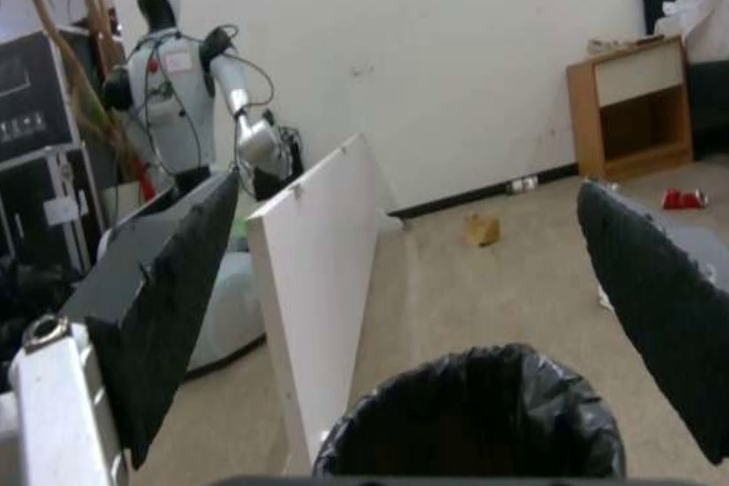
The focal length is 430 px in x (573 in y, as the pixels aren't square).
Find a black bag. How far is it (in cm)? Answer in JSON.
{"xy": [492, 411], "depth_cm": 45.1}
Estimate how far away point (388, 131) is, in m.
2.335
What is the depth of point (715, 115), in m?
1.908
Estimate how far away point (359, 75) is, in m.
2.321
